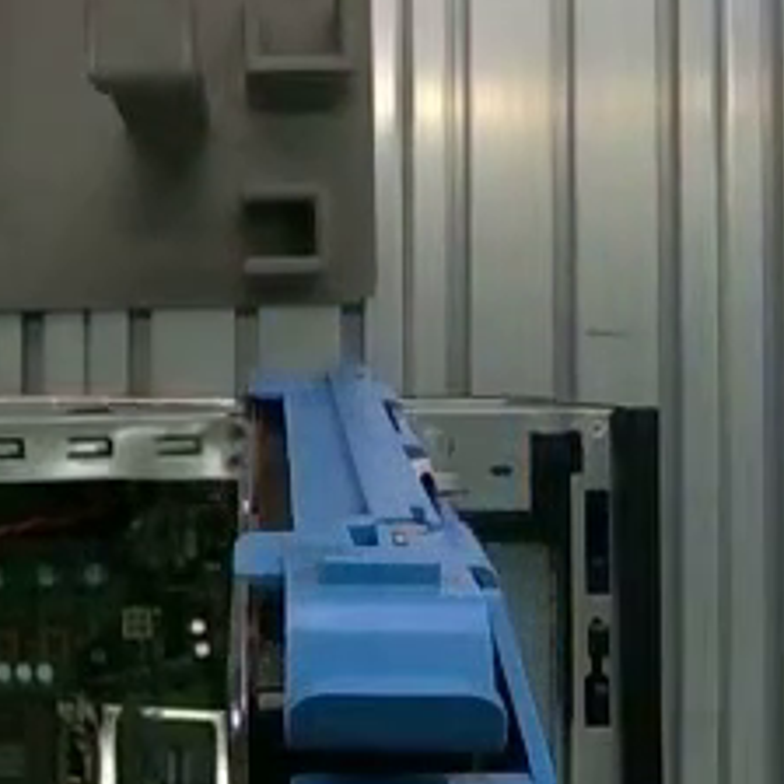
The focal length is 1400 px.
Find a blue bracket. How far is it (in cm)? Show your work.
Location: (411, 722)
Endpoints: (286, 748), (536, 724)
Size in pixels = √((536 - 286)² + (748 - 724)²) = 251 px
Actual size ≈ 2.1 cm
Distance from the camera = focal length × actual size / size in pixels = 1400 × 2.1 / 251 = 11.7 cm
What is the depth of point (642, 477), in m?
0.349
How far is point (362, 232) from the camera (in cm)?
51.7
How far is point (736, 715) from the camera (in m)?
0.520
